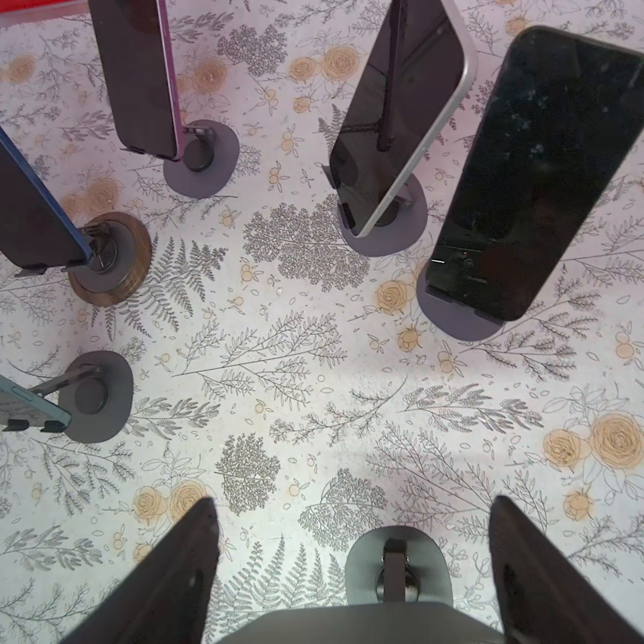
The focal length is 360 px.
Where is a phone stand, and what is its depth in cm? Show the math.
Position in the image: (197, 175)
Endpoints: (183, 194), (224, 124)
Apparent size = √((224 - 183)² + (194 - 124)²) = 81 px
Actual size ≈ 8.3 cm
Depth = focal length · actual size / apparent size = 360 · 8.3 / 81 = 36.9 cm
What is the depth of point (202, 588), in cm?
8.5
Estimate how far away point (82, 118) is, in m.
0.418
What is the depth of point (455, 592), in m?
0.278
